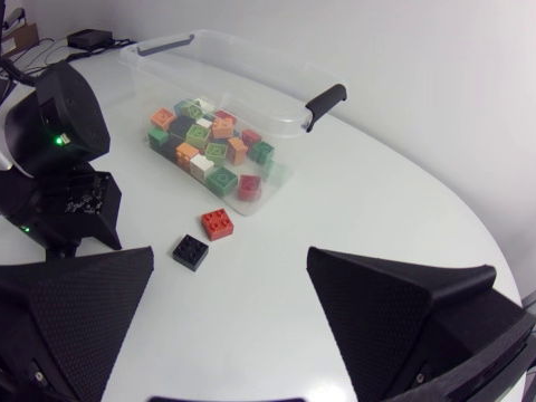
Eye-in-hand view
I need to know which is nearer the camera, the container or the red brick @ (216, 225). red brick
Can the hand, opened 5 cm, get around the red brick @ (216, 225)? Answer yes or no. Yes
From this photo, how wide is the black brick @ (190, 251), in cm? 3.4
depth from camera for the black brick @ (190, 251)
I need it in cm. 28.9
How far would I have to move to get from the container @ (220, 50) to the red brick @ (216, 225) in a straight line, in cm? 30.1
